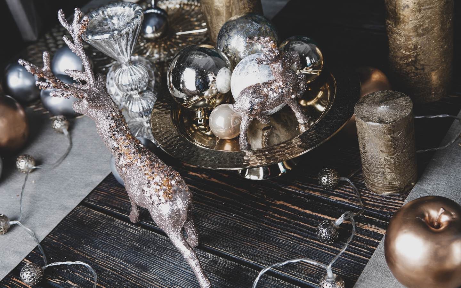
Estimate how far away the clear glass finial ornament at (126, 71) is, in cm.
88.4
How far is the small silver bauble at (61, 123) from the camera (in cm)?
93.7
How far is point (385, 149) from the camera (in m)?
0.612
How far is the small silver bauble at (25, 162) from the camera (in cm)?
85.5
